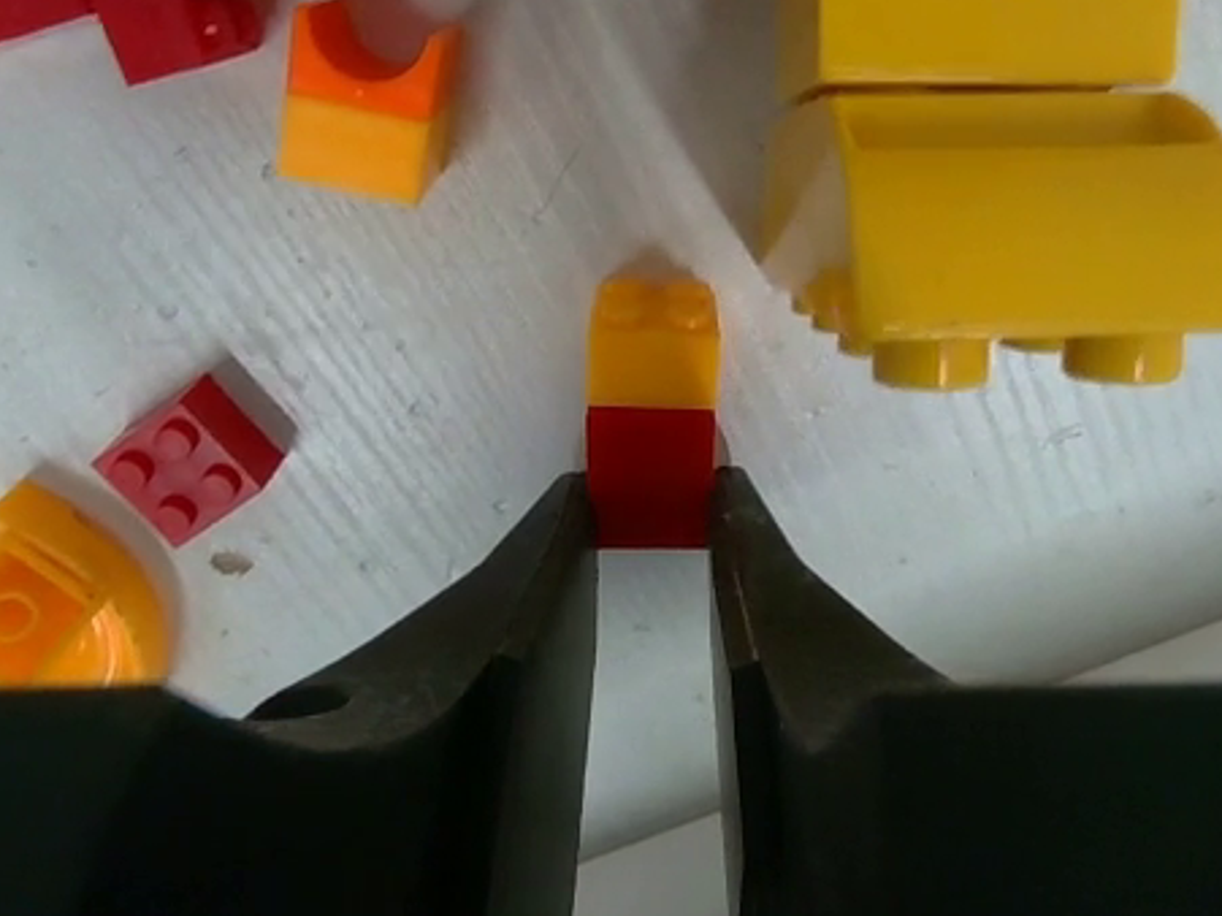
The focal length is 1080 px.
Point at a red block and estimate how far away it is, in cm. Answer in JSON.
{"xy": [196, 456], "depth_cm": 13.7}
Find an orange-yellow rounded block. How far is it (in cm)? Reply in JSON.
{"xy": [52, 605], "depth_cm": 14.1}
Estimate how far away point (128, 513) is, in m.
0.15
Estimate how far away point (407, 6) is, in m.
0.13
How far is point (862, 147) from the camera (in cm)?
8.7
